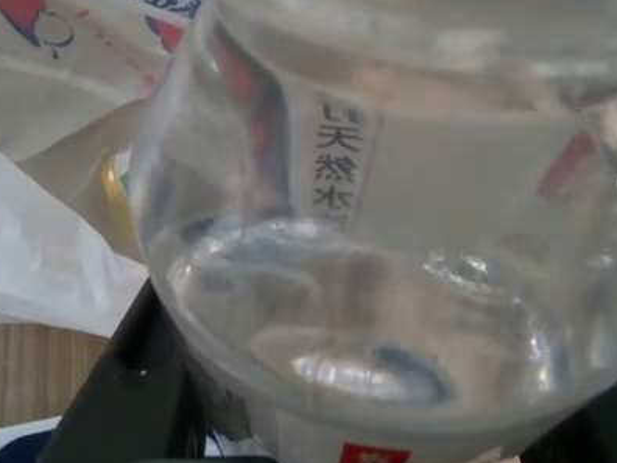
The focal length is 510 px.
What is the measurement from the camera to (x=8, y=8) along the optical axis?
9.84 inches

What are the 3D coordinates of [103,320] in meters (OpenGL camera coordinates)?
(-0.064, -0.028, -0.156)

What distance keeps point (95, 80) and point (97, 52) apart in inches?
0.79

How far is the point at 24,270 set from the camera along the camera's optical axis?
5.29 inches

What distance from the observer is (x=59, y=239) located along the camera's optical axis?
146 mm

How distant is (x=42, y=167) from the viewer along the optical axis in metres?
0.23

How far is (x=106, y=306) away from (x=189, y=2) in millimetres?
230

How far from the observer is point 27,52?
0.25 m

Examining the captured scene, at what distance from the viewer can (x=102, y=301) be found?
6.06 inches

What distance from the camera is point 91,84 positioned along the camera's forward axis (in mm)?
276

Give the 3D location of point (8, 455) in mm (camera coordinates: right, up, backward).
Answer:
(-77, -58, -128)

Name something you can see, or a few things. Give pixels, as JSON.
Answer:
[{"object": "bottle", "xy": [427, 272]}]

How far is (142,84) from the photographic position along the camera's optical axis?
1.022ft

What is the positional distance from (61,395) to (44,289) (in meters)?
0.08
